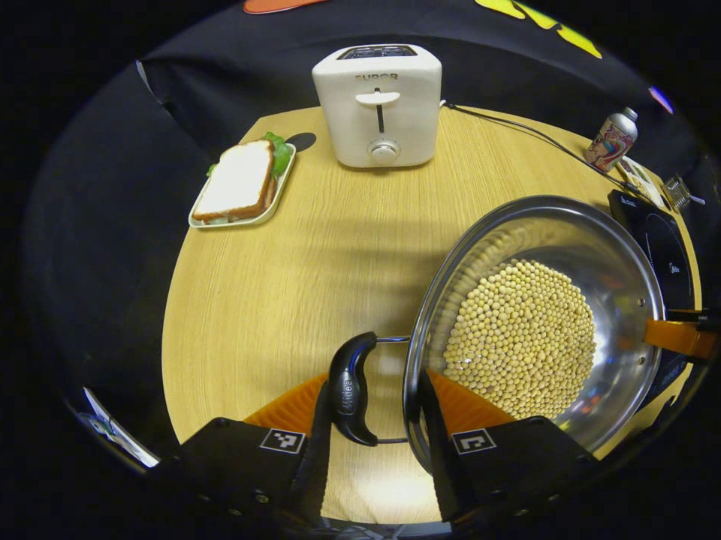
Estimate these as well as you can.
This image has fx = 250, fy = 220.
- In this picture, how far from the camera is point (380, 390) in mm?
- 187 mm
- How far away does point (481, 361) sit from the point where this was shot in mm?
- 166 mm
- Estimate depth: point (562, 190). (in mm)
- 233 mm
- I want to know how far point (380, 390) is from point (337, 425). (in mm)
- 93 mm
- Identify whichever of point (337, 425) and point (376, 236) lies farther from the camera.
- point (376, 236)
